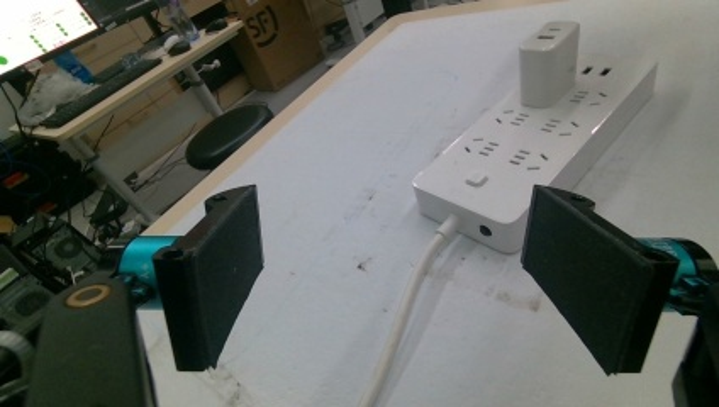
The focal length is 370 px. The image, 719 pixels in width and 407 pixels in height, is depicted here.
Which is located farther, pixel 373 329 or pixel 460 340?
pixel 373 329

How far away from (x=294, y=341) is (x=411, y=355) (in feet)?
0.265

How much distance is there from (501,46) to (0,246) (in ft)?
5.533

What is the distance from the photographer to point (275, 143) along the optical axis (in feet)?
1.548

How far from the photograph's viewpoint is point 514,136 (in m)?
0.280

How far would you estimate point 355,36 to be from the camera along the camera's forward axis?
2258mm

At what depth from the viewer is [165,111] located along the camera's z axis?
1747mm

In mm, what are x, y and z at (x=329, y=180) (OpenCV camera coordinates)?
(-30, -23, 371)

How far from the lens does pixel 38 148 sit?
2.033 meters

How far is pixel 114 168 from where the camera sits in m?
1.620

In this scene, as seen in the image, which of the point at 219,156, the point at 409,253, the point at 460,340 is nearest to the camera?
the point at 460,340

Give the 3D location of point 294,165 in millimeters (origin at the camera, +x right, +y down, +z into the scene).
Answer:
(-74, -43, 416)

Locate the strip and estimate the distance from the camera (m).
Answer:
(524, 160), 0.257 m

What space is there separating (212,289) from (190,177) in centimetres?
210.5

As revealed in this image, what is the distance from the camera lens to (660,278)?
63 millimetres

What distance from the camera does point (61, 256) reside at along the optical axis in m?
1.323

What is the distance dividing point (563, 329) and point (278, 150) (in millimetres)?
359

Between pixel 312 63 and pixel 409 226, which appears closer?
pixel 409 226
